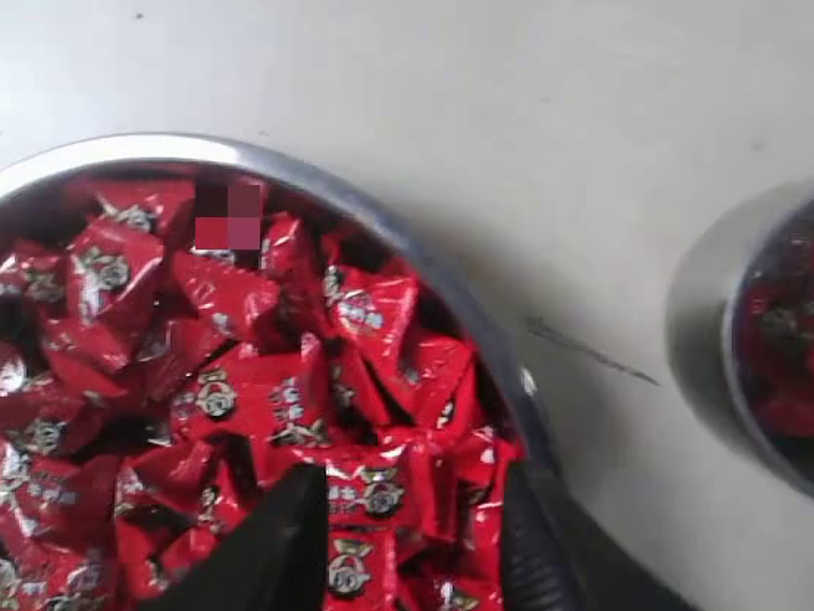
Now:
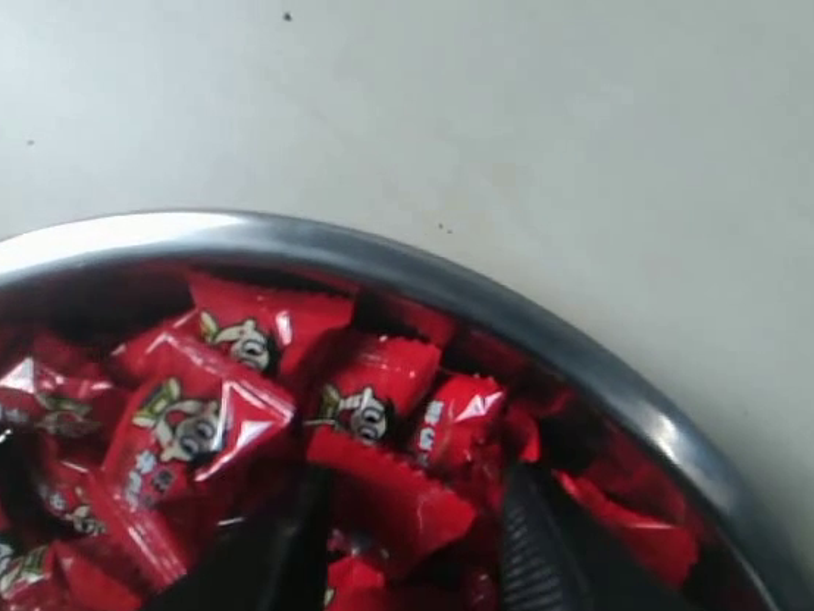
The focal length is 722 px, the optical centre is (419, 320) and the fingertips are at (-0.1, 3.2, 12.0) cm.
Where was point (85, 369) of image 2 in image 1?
[46, 252]
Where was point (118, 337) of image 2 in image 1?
[67, 237]
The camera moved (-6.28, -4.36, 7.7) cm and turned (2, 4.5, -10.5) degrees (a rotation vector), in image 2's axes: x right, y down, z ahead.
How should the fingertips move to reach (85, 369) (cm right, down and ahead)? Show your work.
Same point in image 1: (46, 252)
Lens distortion: small
Corrected for the turn = (46, 252) rotated by (-2, -4.5, 10.5) degrees = (-9, 200)
Shift in y = 200 - 369 = -169 px
Pixels from centre = 200 - 320 = -120 px
Depth = (focal length · move down - pixels from centre · move ahead) / shift = (722 · (-4.36) - (-120) · 7.7) / (-169) = (-3147.92 - (-924)) / (-169) = -2223.92 / (-169) = 13.2 cm
Right of the camera = (x - centre x) · depth / focal length = (85 - 419) · 13.2 / 722 = -6.1 cm
Down from the camera = (y - centre y) · depth / focal length = (369 - 320) · 13.2 / 722 = 0.9 cm
From the fingertips = (right, down, depth) - fingertips = (-6.1, 0.9, 13.2) - (-0.1, 3.2, 12.0) = (-6.0, -2.3, 1.2) cm
Between the fingers? no
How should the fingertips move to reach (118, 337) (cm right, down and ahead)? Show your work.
Same point in image 1: (67, 237)
Lens distortion: small
Corrected for the turn = (67, 237) rotated by (-2, -4.5, 10.5) degrees = (16, 189)
Shift in y = 189 - 337 = -148 px
Pixels from centre = 189 - 320 = -131 px
Depth = (focal length · move down - pixels from centre · move ahead) / shift = (722 · (-4.36) - (-131) · 7.7) / (-148) = (-3147.92 - (-1008.7)) / (-148) = -2139.22 / (-148) = 14.5 cm
Right of the camera = (x - centre x) · depth / focal length = (118 - 419) · 14.5 / 722 = -6.0 cm
Down from the camera = (y - centre y) · depth / focal length = (337 - 320) · 14.5 / 722 = 0.3 cm
From the fingertips = (right, down, depth) - fingertips = (-6.0, 0.3, 14.5) - (-0.1, 3.2, 12.0) = (-5.9, -2.9, 2.5) cm
Between the fingers? no
